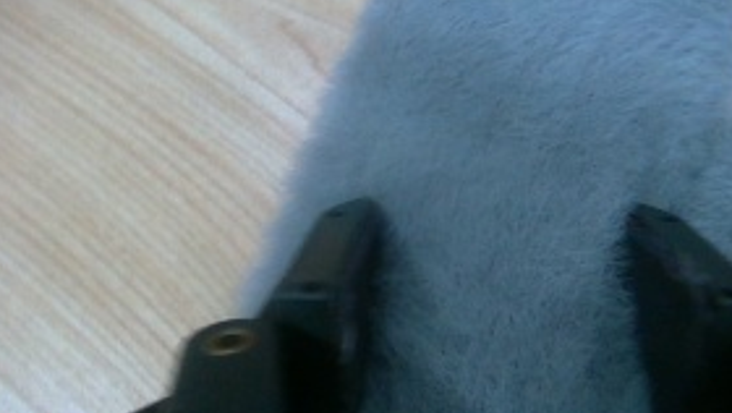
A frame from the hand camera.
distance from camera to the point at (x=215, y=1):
16 cm.
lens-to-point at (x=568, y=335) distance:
9 cm.
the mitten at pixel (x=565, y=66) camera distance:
9 cm.
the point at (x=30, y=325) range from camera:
12 cm.
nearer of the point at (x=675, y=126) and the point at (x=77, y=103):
The point at (x=675, y=126).
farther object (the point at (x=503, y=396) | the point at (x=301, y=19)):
The point at (x=301, y=19).
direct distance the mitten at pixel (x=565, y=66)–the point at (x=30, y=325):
12 cm.
